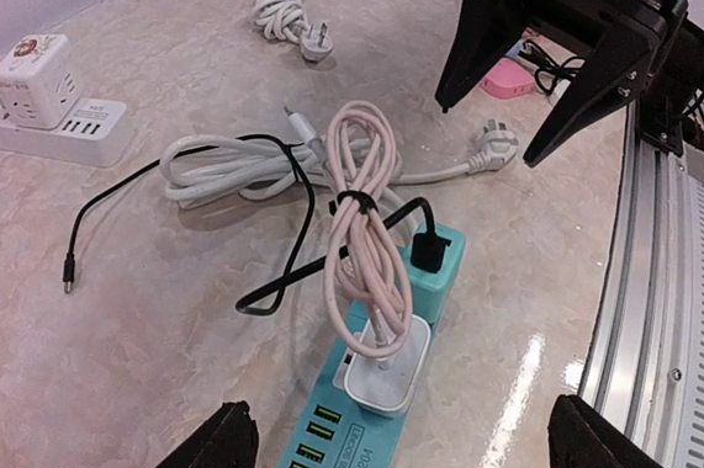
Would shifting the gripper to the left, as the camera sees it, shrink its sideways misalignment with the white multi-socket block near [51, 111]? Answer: yes
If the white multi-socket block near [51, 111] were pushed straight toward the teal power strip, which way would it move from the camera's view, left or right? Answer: right
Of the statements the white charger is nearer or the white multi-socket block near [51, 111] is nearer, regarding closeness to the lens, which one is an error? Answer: the white multi-socket block is nearer
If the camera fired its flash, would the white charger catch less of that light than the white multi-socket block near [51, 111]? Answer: no
